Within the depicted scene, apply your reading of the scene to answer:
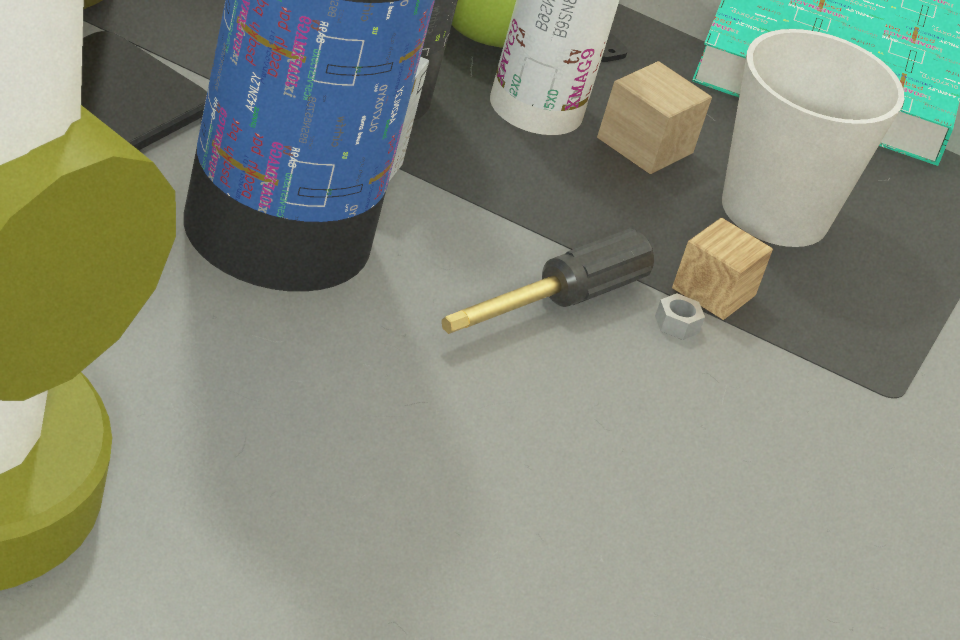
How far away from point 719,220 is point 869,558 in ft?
0.65

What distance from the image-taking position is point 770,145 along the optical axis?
1261 millimetres

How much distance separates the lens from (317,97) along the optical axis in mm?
1117

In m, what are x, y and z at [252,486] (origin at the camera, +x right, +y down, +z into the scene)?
(-0.093, 0.068, 1.076)

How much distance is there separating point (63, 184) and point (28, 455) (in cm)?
15.5

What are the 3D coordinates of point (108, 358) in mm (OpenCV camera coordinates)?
(-158, 16, 1118)

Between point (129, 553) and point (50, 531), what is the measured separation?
0.05 meters

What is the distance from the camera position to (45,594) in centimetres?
100.3

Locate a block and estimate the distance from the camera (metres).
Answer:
[722,268], 1.226 metres

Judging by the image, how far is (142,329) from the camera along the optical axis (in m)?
1.14

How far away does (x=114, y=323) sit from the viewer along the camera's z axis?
965mm

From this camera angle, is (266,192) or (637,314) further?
(637,314)

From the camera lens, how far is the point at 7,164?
89.4cm

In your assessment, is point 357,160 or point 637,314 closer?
point 357,160

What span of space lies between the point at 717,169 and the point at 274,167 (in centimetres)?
28.9

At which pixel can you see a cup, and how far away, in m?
(798, 146), 1.253 m

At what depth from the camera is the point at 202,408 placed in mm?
1107

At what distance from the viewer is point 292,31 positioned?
1.10m

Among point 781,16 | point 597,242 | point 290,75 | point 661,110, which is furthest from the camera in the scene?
point 781,16
